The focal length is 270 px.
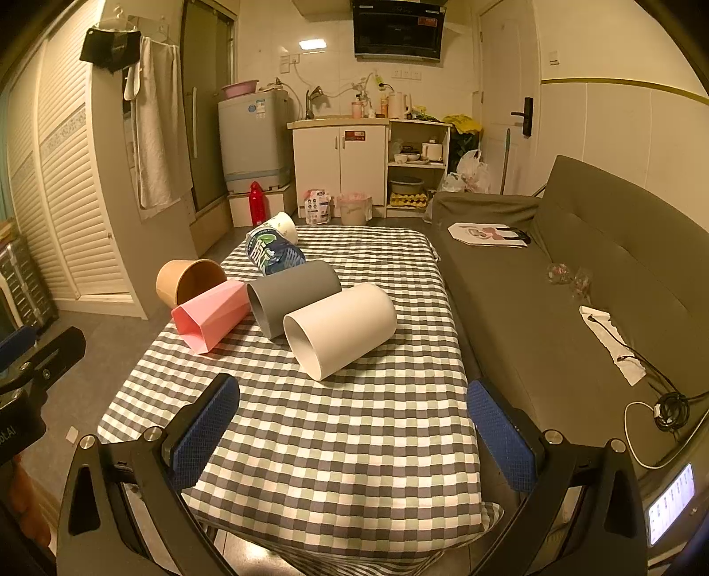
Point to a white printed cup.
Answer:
[281,225]

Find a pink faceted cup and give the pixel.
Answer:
(211,315)

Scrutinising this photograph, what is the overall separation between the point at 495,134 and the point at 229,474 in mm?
2253

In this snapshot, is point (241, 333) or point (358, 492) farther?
point (241, 333)

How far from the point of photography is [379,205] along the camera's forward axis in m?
2.049

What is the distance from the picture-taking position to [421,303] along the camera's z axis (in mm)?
366

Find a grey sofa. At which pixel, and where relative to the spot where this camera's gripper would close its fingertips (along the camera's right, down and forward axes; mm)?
(517, 310), offset (453, 0, 538)

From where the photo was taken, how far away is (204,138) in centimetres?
148.7

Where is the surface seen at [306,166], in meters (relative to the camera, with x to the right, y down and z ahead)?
(-0.365, -0.995, 1.896)

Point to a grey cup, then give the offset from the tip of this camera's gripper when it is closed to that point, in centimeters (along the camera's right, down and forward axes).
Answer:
(292, 294), offset (-6.9, -4.0, 16.3)

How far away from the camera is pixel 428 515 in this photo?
0.149m

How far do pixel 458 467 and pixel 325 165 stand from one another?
81.62 inches

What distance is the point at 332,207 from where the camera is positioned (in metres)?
2.071

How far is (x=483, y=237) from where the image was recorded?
1039 mm

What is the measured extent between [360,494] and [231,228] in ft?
7.388

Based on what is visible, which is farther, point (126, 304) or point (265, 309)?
point (126, 304)

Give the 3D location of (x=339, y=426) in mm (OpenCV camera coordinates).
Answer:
(-14, 114, 222)

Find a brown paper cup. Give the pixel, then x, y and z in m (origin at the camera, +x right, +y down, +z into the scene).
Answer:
(188,280), at (-0.224, -0.022, 0.318)

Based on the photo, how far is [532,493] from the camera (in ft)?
0.138

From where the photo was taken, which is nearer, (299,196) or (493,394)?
(493,394)

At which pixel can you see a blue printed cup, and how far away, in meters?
(274,256), 0.368 meters

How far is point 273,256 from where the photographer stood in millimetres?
367

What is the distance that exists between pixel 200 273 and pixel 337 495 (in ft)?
1.030
